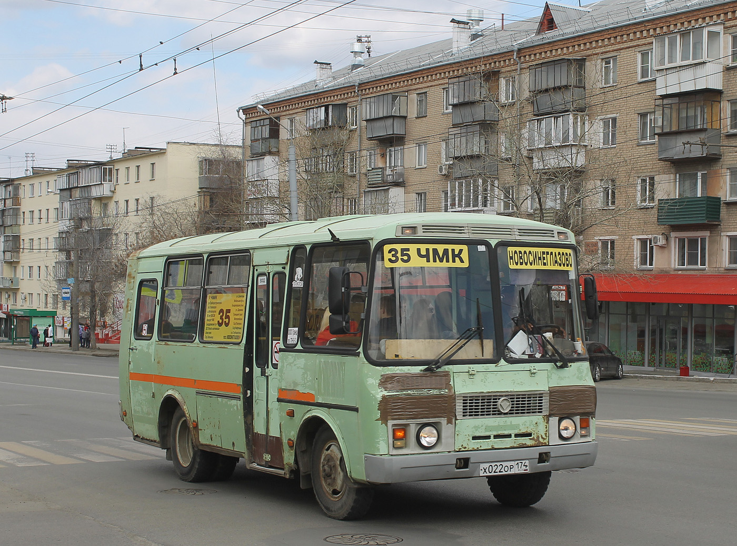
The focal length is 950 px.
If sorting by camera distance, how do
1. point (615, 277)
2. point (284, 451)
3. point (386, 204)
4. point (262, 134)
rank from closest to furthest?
point (284, 451)
point (615, 277)
point (386, 204)
point (262, 134)

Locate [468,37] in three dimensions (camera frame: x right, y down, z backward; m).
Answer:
(5.71, -13.49, -54.19)

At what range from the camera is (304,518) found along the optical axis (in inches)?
322

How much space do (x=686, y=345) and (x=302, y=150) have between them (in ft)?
70.5

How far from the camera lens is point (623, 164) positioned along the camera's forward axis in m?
39.4

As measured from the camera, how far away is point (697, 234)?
37.4 metres

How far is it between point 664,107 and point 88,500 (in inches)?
1326

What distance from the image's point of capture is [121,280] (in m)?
61.7

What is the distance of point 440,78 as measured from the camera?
49.5m

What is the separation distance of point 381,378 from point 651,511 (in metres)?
2.98

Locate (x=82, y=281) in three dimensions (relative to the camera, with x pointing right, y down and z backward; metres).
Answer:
(-18.01, 0.51, -59.59)

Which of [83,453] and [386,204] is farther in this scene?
[386,204]

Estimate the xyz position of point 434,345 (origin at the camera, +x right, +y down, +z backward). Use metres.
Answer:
(0.53, 0.58, -7.56)

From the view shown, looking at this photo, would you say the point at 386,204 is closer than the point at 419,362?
No

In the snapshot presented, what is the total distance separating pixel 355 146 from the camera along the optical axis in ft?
178

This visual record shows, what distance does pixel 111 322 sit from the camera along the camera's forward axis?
70.2 m

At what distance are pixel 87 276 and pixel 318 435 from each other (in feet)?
182

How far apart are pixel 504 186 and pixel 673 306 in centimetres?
856

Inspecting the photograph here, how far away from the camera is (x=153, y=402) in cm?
1105

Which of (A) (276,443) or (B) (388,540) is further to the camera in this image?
(A) (276,443)

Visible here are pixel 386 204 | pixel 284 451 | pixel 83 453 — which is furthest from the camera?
pixel 386 204

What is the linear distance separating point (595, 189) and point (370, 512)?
28.6 meters

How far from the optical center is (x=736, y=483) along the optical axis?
10109 mm
